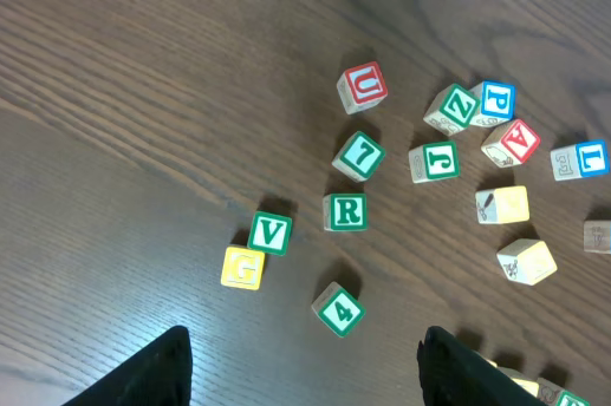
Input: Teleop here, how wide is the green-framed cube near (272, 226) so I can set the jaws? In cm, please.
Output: 3.0 centimeters
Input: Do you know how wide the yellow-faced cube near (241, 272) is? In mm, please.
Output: I'd put it at 30 millimeters.
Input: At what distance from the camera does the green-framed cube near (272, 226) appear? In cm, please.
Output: Around 30.3 centimeters.
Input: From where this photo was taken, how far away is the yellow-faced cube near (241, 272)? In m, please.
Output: 0.299 meters from the camera.
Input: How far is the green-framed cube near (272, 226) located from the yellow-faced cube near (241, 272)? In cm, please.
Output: Around 4.3 centimeters, point to point.
